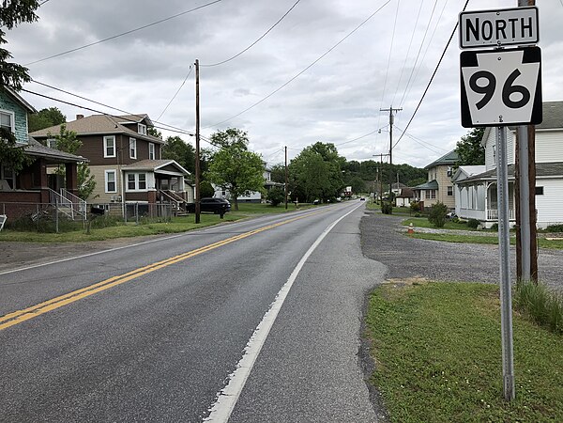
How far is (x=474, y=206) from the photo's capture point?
32969 mm

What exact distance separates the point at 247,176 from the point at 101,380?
50.9 meters

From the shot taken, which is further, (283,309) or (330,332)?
(283,309)

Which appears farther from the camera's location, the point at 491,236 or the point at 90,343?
the point at 491,236

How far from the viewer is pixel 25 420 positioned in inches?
142

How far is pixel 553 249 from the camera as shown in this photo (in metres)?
15.9

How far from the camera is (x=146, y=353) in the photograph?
5117 millimetres

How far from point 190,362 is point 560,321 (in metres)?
4.37

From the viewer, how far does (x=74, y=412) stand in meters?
3.76

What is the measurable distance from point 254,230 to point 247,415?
62.9 ft

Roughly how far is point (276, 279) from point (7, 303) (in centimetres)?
464

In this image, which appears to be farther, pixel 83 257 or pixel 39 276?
pixel 83 257

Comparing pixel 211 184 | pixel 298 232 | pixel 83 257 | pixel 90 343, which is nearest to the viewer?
pixel 90 343

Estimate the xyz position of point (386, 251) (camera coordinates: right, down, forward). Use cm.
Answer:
(320, 122, 1474)

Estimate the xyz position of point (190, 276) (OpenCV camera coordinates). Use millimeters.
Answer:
(-1848, 1317, 9727)

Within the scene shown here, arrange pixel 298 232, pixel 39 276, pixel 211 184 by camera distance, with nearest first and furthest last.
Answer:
pixel 39 276
pixel 298 232
pixel 211 184

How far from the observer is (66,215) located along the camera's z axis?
81.4ft

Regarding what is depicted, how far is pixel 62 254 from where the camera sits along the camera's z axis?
14.4m

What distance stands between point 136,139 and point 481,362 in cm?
3888

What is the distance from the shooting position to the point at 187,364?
15.8ft

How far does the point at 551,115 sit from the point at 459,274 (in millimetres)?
25942

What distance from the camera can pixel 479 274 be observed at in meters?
10.3

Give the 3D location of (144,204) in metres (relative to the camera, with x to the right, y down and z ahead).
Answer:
(-8.74, -0.45, 30.83)
